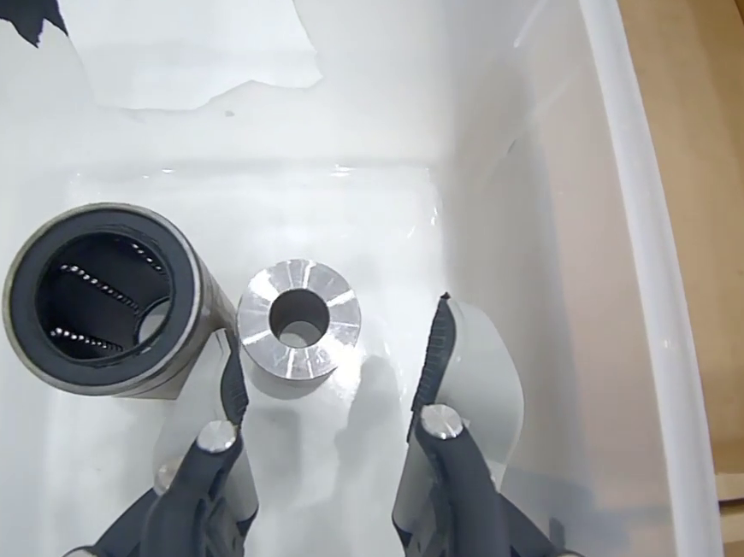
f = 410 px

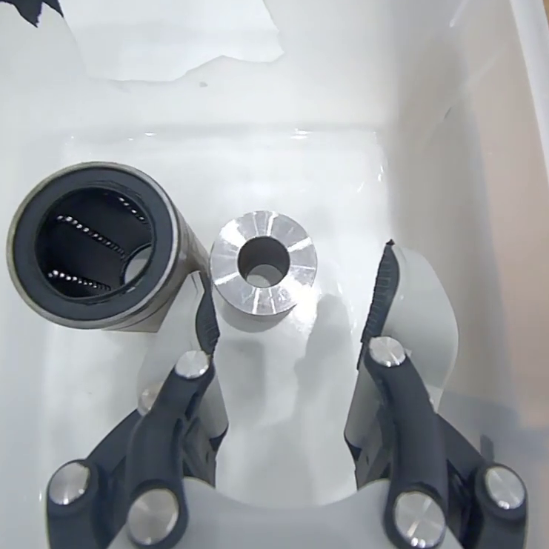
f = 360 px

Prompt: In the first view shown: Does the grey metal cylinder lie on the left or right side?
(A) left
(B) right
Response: A

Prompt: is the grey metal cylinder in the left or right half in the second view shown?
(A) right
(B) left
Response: B

